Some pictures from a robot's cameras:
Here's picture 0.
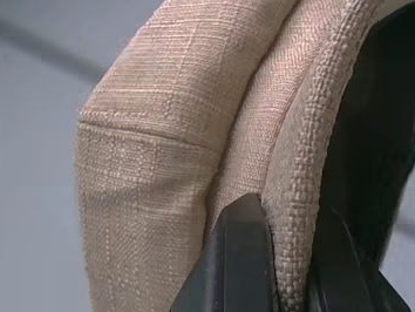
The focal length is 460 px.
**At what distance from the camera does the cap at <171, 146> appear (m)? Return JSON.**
{"result_m": 0.108}

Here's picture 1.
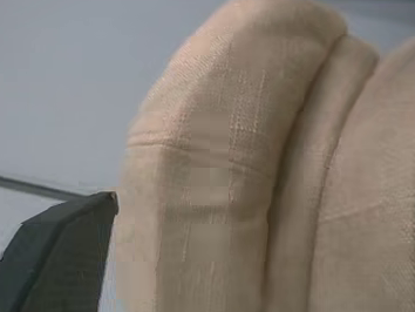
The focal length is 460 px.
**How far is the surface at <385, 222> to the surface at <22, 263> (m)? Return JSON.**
{"result_m": 0.088}

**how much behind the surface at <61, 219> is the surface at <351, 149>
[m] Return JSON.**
{"result_m": 0.067}

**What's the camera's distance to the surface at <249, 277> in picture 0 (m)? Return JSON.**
{"result_m": 0.066}

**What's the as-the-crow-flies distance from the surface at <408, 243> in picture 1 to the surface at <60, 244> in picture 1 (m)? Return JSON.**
{"result_m": 0.081}

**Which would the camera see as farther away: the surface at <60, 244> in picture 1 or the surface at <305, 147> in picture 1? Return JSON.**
{"result": "surface at <305, 147> in picture 1"}

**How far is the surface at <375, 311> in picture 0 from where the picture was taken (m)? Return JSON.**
{"result_m": 0.063}

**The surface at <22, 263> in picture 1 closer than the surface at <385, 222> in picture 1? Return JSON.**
{"result": true}

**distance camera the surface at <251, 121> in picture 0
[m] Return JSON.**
{"result_m": 0.112}

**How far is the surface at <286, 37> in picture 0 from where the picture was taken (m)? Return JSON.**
{"result_m": 0.125}

